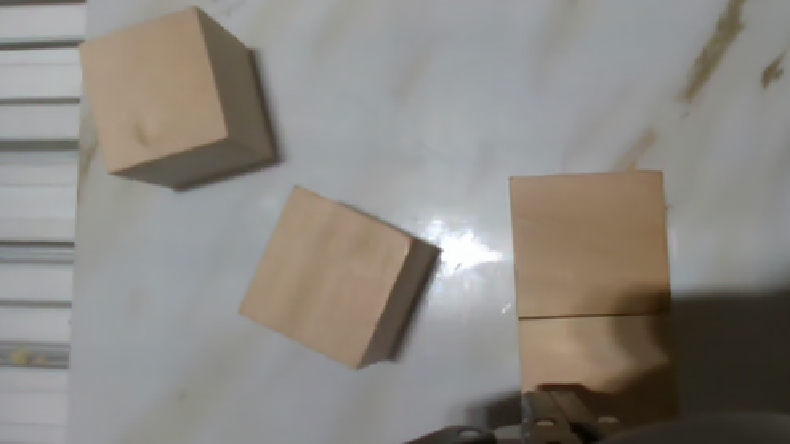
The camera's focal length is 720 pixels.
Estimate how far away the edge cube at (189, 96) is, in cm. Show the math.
Physical span ≈ 6.7 cm
Edges: (95, 122), (257, 79)
Span in the image = √((257 - 95)² + (122 - 79)²) = 168 px
Depth = focal length · physical span / span in the image = 720 · 6.7 / 168 = 28.7 cm
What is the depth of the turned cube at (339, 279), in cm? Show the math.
Physical span ≈ 5.0 cm
Edges: (309, 347), (368, 215)
Span in the image = √((368 - 309)² + (347 - 215)²) = 145 px
Depth = focal length · physical span / span in the image = 720 · 5.0 / 145 = 24.8 cm
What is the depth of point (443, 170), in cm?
29.8
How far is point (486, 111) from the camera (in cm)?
29.6
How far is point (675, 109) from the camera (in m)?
0.286
